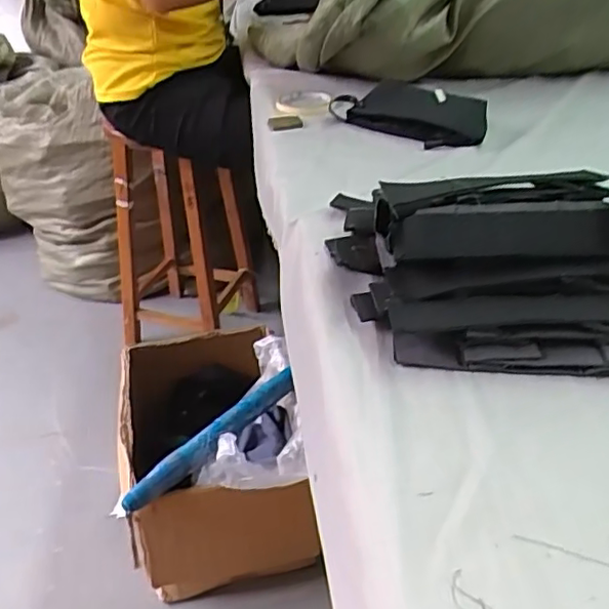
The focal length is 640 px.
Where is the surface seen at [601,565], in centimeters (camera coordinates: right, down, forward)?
(15.7, 13.8, 33.5)

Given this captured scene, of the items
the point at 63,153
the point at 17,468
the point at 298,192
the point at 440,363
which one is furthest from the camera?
the point at 63,153

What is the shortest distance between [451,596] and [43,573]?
1034 mm

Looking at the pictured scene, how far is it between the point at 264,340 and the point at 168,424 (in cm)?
27.8

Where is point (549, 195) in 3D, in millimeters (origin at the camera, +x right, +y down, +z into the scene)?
(199, -89, 518)

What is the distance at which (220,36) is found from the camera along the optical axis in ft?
4.553

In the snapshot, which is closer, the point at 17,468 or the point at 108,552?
the point at 108,552

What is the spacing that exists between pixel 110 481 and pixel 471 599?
3.616 ft

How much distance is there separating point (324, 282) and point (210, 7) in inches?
36.57

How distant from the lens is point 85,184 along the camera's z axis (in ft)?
5.521

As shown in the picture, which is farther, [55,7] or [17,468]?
[55,7]

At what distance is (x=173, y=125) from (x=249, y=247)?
0.580m

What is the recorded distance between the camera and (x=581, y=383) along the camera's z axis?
0.451 m

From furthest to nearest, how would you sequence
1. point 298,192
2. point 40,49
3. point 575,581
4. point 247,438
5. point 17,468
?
point 40,49
point 17,468
point 247,438
point 298,192
point 575,581

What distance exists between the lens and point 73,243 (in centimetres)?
178.5

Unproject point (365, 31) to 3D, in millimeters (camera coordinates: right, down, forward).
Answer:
(90, -405, 950)

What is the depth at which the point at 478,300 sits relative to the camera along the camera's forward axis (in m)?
0.487

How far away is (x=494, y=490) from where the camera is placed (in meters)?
0.372

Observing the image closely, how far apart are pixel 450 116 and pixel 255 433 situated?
24.84 inches

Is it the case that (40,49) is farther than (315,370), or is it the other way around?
(40,49)

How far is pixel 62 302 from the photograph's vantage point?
1816mm

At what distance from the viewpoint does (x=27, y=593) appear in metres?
1.113

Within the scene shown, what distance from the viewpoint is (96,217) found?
172.1 cm
